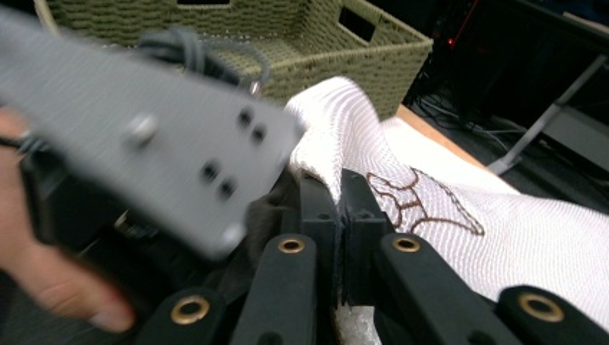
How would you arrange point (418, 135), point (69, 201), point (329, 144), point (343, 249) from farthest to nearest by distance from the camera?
point (418, 135) → point (329, 144) → point (343, 249) → point (69, 201)

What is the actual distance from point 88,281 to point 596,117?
70.17 inches

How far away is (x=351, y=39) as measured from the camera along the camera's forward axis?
471mm

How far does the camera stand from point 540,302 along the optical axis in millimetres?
67

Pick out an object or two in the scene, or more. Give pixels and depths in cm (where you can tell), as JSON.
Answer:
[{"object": "basket", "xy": [338, 49]}, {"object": "blurred grey plate", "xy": [142, 135], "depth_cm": 5.9}]

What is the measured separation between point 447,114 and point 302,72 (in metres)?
1.74

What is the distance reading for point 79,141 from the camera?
0.173 ft

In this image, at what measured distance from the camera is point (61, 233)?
82 millimetres

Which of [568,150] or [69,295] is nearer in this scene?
[69,295]

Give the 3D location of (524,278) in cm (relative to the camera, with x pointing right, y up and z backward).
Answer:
(17.7, -8.5, -24.9)

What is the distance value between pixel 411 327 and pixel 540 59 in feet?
5.91

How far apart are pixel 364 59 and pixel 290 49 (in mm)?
254

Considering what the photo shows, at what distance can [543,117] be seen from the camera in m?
1.39

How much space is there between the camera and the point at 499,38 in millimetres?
1452

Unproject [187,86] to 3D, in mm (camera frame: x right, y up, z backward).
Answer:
(-25, 18, -66)

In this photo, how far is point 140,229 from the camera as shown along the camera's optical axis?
0.310ft

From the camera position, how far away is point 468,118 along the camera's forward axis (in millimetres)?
1694

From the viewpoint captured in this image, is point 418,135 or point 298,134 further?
point 418,135
